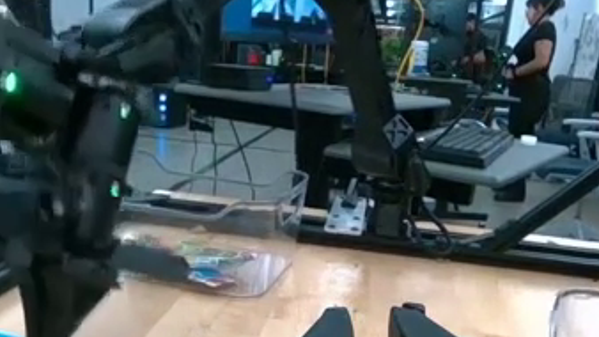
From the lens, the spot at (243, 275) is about 24.9 inches away.
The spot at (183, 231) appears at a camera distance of 30.4 inches.
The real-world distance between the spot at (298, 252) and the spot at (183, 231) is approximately 6.4 inches.
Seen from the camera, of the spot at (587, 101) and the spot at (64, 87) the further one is the spot at (587, 101).
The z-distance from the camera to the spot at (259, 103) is 49.1 inches.
